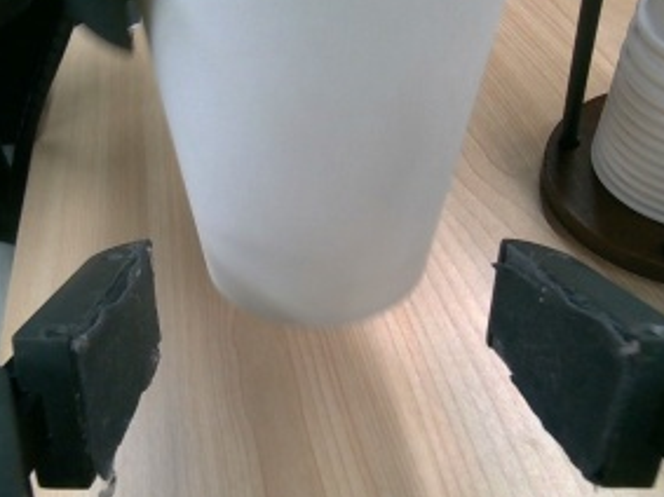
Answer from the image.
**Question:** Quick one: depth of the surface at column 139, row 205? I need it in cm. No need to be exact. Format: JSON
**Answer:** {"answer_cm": 27}

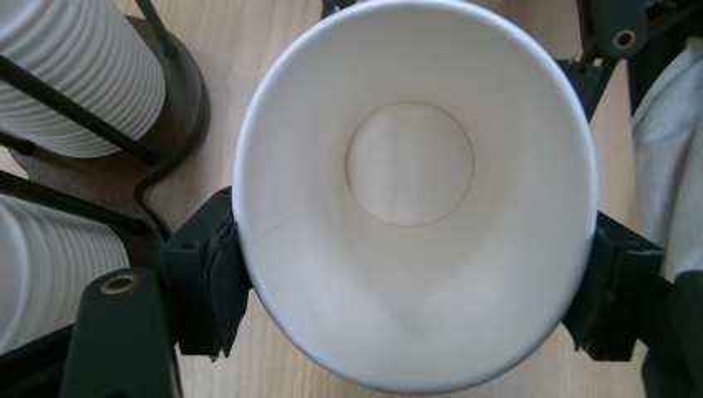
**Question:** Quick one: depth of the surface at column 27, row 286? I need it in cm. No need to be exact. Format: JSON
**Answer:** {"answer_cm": 12}

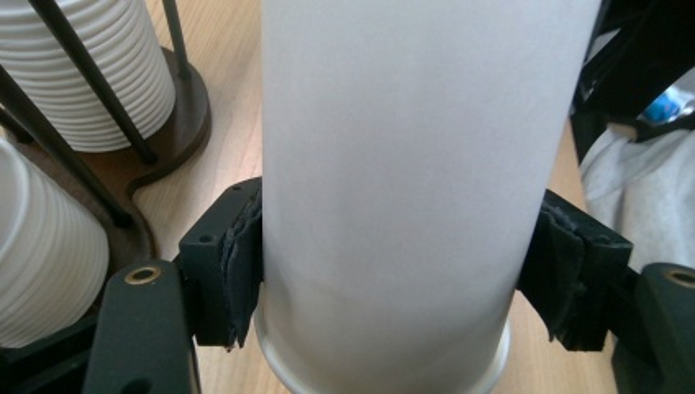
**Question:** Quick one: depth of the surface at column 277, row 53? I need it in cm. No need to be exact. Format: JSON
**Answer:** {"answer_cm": 6}

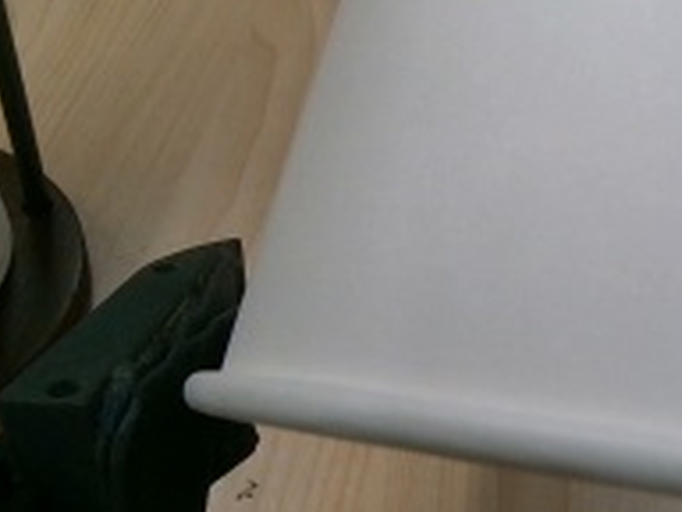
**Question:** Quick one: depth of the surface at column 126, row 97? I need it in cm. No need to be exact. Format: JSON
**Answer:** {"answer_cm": 30}

